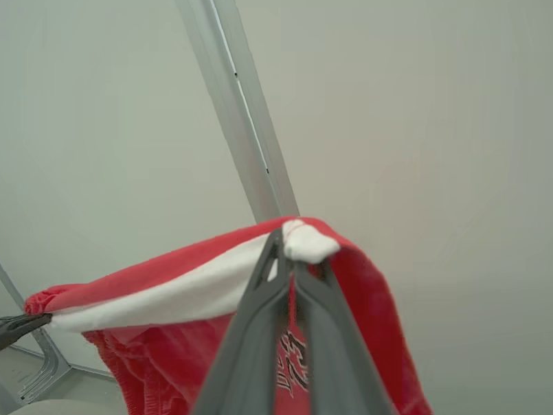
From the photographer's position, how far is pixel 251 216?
20.56 inches

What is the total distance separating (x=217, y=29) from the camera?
431 millimetres

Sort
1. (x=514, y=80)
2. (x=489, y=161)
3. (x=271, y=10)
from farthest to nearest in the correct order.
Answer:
(x=271, y=10), (x=489, y=161), (x=514, y=80)

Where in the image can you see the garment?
(163, 348)

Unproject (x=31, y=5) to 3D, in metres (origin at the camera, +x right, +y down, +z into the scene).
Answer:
(-0.412, -0.339, 0.555)

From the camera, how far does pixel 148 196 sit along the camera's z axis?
607 millimetres

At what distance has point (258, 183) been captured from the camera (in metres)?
0.487

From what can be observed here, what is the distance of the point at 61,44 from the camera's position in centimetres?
55.8

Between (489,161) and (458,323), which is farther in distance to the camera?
(458,323)

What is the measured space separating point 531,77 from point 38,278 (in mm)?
1147

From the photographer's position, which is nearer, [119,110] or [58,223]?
[119,110]

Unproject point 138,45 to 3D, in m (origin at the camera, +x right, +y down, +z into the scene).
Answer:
(-0.200, -0.235, 0.490)

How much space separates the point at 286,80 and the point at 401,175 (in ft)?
0.586

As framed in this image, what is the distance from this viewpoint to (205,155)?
512mm

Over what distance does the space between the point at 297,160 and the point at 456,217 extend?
0.201 metres

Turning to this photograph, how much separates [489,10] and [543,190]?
0.599 feet

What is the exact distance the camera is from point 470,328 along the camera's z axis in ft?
1.403

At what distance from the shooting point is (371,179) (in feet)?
1.343
